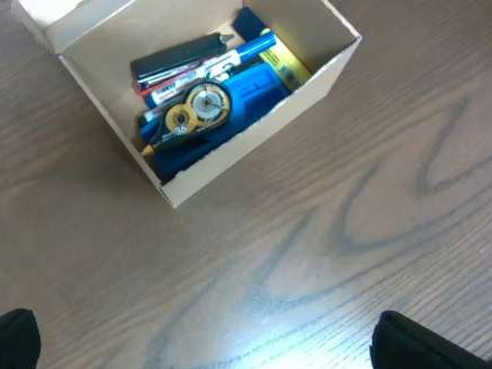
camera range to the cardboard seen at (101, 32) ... 0.294 meters
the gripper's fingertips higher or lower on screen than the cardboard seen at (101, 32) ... Lower
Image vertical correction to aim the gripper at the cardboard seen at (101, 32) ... Up
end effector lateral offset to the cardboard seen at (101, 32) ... Left: 0.082 meters
